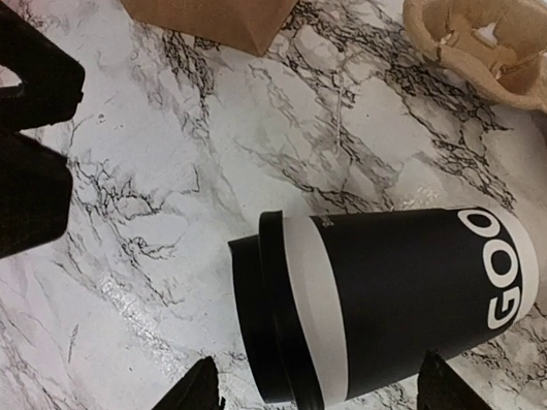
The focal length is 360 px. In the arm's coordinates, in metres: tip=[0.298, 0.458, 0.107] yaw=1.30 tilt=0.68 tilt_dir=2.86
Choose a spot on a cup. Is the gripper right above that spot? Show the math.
Cup: pixel (347, 297)
Going straight down, the gripper lands at: (317, 367)
Gap right in the image ≈ 0.010 m
Gap up in the image ≈ 0.023 m
Image right, in the arm's axes = (cos(yaw), sin(yaw)) = (cos(1.30), sin(1.30)) = (0.267, 0.964)
Image up, in the arm's axes = (-sin(yaw), cos(yaw)) = (-0.964, 0.267)
Move = gap right × image right + gap up × image up = 0.010 × (0.267, 0.964) + 0.023 × (-0.964, 0.267) = (-0.020, 0.016) m
New position = tip + move = (0.298, 0.458) + (-0.020, 0.016) = (0.278, 0.474) m
Length of the move = √((-0.020)² + 0.016²) = 0.026 m
Lined up (within 0.02 m)? 0.026 ≥ 0.02, so no
